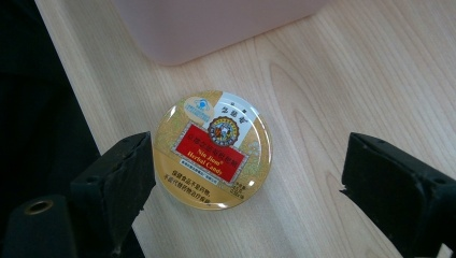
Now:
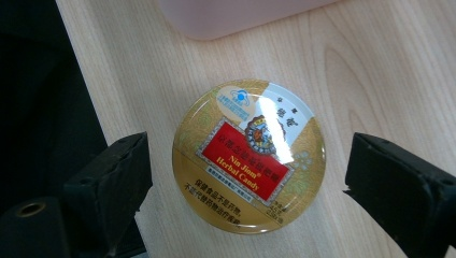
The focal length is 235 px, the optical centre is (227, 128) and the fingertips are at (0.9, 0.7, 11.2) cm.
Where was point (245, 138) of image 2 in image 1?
[208, 135]
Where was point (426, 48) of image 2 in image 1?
[347, 58]
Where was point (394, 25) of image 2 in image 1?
[320, 42]
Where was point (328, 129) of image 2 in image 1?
[279, 125]
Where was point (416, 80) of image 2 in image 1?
[343, 82]
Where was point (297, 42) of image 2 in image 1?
[247, 61]
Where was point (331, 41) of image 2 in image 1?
[274, 58]
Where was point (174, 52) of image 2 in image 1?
[151, 76]
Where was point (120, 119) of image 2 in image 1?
[110, 133]
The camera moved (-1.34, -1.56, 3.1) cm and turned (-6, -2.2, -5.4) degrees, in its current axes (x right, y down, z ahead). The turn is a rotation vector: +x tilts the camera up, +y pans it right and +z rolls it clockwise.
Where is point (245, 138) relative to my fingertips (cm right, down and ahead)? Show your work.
In image 1: (208, 135)
Lens distortion: small
Without the rotation = (208, 135) rotated by (6, 2.2, 5.4) degrees = (218, 109)
Shift in y = 109 - 138 = -29 px
Pixels from centre = 109 - 128 = -19 px
Depth = (focal length * move down - pixels from centre * move ahead) / shift = (235 * (-1.56) - (-19) * 3.1) / (-29) = (-366.6 - (-58.9)) / (-29) = -307.7 / (-29) = 10.6 cm
Right of the camera = (x - centre x) * depth / focal length = (245 - 227) * 10.6 / 235 = 0.8 cm
Down from the camera = (y - centre y) * depth / focal length = (138 - 128) * 10.6 / 235 = 0.5 cm
From the fingertips = (right, down, depth) - fingertips = (0.8, 0.5, 10.6) - (0.9, 0.7, 11.2) = (-0.1, -0.2, -0.6) cm
If I closed now, would that point be between the fingertips? yes
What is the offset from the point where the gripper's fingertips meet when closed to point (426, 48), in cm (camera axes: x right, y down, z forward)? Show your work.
In image 1: (347, 58)
Lens distortion: small
Without the rotation = (347, 58) rotated by (6, 2.2, 5.4) degrees = (371, 41)
Shift in x = 371 - 426 = -55 px
Pixels from centre = 371 - 227 = 144 px
Depth = (focal length * move right - pixels from centre * move ahead) / shift = (235 * (-1.34) - 144 * 3.1) / (-55) = (-314.9 - 446.4) / (-55) = -761.3 / (-55) = 13.8 cm
Right of the camera: about 11.8 cm
Down from the camera: about -4.8 cm
From the fingertips = (right, down, depth) - fingertips = (11.8, -4.8, 13.8) - (0.9, 0.7, 11.2) = (10.9, -5.5, 2.6) cm
If I closed now, would that point be between the fingertips? no
